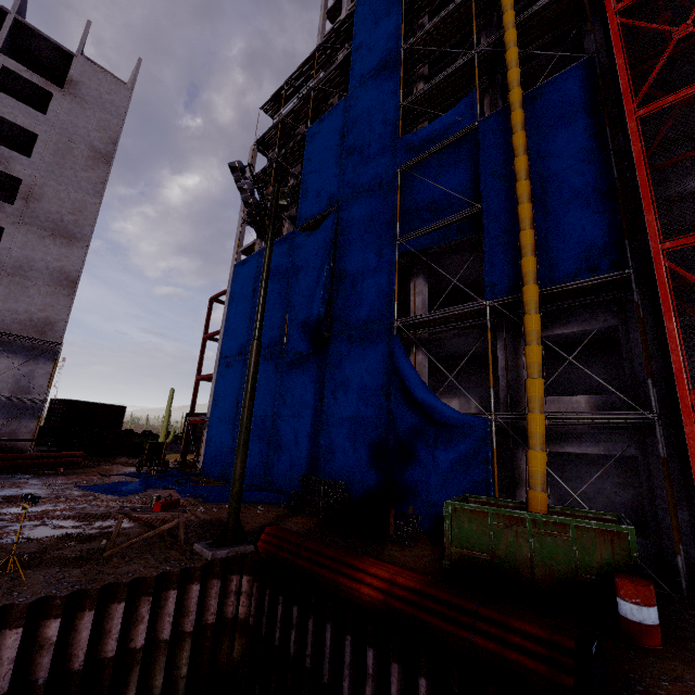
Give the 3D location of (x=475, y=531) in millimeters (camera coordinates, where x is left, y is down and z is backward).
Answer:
(-2975, 4291, -8102)

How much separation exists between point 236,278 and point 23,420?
56.1 ft

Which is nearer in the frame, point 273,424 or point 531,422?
point 531,422

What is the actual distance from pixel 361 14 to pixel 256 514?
30.4 metres

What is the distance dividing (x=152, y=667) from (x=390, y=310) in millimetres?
12980

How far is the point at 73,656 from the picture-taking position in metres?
6.21

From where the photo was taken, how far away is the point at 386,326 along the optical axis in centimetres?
1527

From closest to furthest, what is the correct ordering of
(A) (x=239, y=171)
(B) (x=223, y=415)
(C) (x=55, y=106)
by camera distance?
(A) (x=239, y=171) → (B) (x=223, y=415) → (C) (x=55, y=106)

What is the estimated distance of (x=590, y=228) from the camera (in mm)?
10531

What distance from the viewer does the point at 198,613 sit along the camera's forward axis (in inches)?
308

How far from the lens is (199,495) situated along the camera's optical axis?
1573 centimetres

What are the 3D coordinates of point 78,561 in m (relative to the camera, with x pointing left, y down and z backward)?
(6.08, 4.85, -7.86)

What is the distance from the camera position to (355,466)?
14.6 meters

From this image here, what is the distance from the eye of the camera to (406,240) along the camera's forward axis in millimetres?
15742

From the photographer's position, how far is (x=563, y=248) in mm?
10938

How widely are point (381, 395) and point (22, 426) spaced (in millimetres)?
25079

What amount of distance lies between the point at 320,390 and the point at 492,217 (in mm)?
10588

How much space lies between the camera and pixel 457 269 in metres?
17.3

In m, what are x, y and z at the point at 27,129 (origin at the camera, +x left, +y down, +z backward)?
(23.68, -16.12, -25.73)

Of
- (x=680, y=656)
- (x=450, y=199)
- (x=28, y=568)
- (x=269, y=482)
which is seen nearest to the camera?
(x=680, y=656)

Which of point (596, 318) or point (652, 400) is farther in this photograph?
point (596, 318)

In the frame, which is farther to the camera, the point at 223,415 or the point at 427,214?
the point at 223,415

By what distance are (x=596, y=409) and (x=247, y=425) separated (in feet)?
35.4
